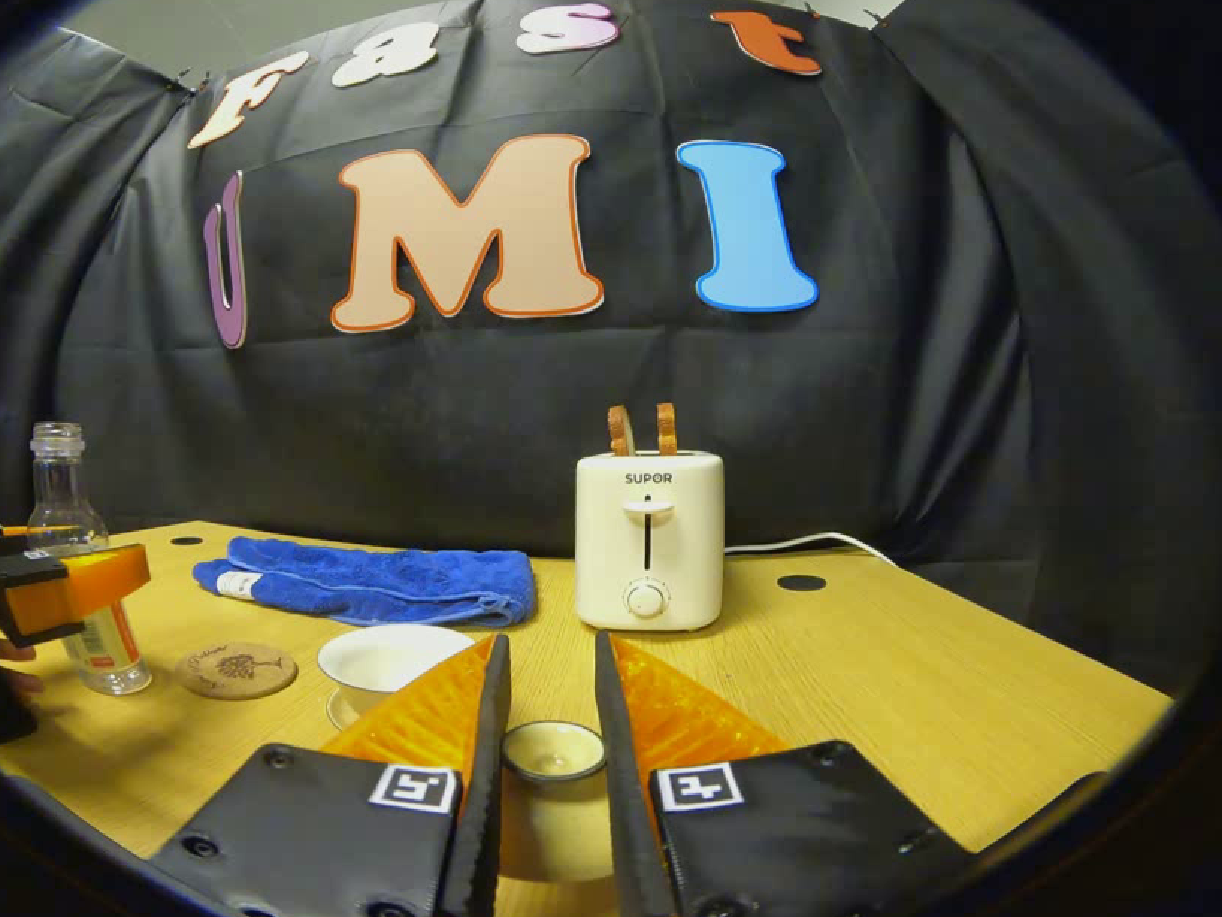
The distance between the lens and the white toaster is 0.374 m.
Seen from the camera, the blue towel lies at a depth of 0.438 m.
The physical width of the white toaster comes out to 0.125 m.
